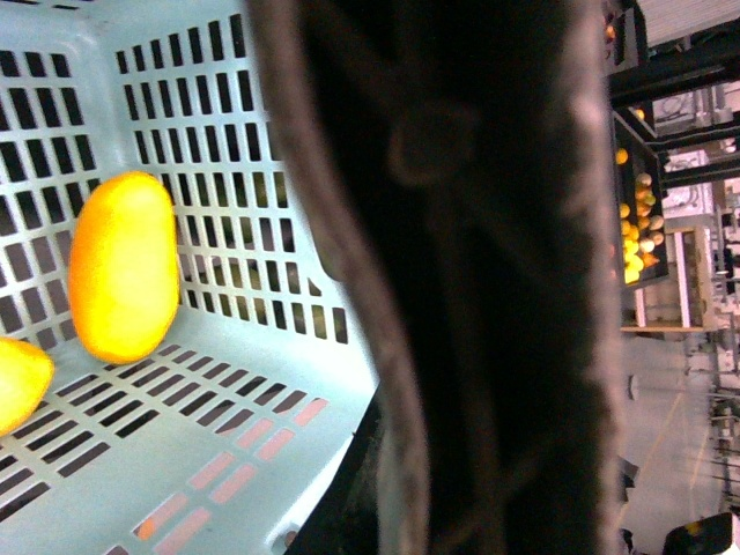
What is the depth value of the spot at x=61, y=184? Reply in plain English. The range from the camera to the spot at x=61, y=184 is 0.283 metres.
Need depth of the mango @ x=123, y=267 from the camera. Reply in plain English. The mango @ x=123, y=267 has a depth from the camera of 0.269 metres.
Is the spot at x=98, y=142 set back farther from the camera than the spot at x=234, y=437? Reply YES or NO. YES
